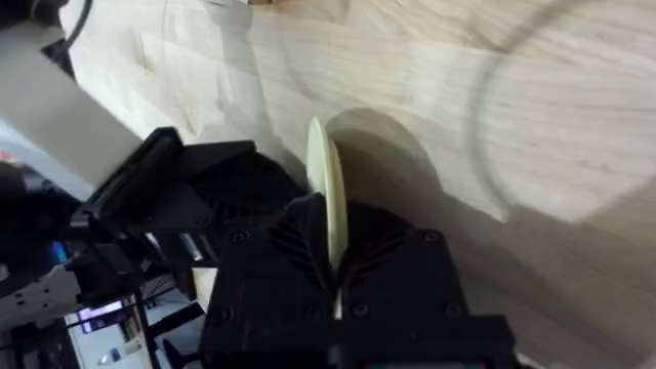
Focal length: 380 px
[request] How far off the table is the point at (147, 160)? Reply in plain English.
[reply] Its height is 3.3 inches.
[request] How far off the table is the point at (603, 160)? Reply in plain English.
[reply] Its height is 0.0 inches.
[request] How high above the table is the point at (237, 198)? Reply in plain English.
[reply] Its height is 2.1 inches.
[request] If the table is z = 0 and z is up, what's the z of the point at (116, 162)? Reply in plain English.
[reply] It's 4.0 inches up.
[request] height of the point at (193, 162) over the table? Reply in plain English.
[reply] It's 2.3 inches up.
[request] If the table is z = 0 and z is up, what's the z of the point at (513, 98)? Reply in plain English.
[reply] Its height is 0.0 inches.
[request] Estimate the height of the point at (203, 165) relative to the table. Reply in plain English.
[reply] Its height is 2.2 inches.
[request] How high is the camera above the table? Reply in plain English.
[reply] It's 5.7 inches up.
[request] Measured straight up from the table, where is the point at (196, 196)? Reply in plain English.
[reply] Its height is 2.8 inches.
